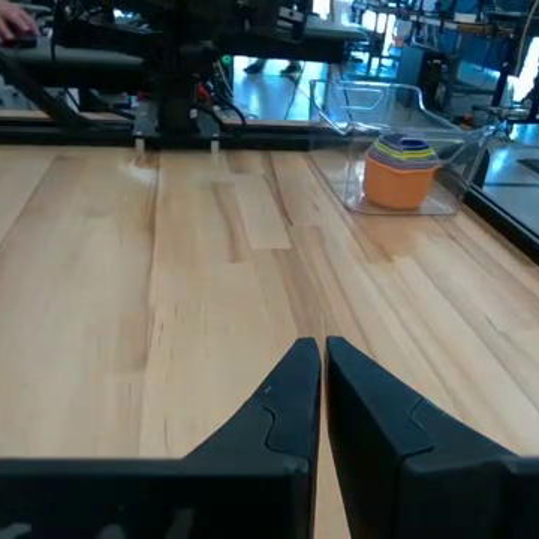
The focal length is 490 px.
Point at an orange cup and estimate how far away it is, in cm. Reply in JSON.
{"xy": [394, 187], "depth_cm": 56.8}
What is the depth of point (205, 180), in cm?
62.6
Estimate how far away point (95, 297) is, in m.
0.39
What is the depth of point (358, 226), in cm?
54.8
